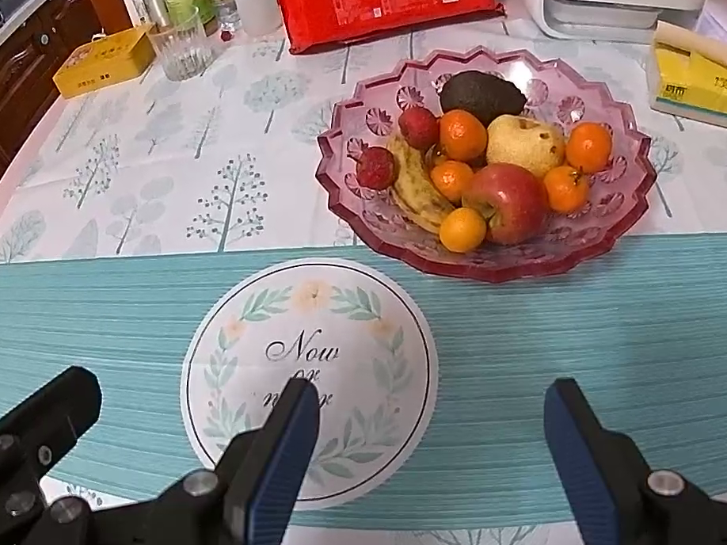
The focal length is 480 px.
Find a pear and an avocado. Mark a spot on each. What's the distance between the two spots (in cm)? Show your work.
Pear: at (524, 144), depth ≈ 38.6 cm
Avocado: at (481, 94), depth ≈ 41.1 cm
Gap across the image ≈ 6.1 cm
Depth gap = 41.1 − 38.6 = 2.5 cm
Distance = √(gap across the image² + depth gap²) = √(6.1² + 2.5²) = 6.6 cm
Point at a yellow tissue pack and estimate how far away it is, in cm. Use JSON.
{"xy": [706, 89], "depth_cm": 45.1}
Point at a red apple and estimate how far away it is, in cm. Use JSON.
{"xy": [507, 201], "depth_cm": 35.3}
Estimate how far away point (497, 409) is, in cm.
32.5
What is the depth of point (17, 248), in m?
0.44
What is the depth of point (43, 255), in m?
0.43
